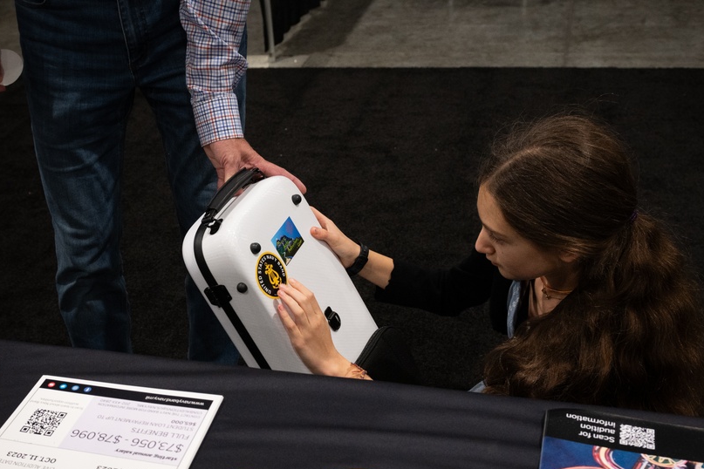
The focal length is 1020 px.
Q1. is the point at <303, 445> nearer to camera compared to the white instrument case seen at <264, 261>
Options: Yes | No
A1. Yes

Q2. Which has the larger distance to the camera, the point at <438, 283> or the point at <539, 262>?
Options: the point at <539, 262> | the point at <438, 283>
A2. the point at <438, 283>

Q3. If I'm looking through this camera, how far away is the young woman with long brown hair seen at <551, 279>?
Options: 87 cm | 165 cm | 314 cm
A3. 165 cm

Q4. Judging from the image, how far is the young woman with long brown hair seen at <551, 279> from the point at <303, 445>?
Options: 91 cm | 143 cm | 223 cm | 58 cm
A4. 58 cm

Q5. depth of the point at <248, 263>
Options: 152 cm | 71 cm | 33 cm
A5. 152 cm

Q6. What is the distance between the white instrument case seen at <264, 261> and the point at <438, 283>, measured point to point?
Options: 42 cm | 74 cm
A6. 42 cm

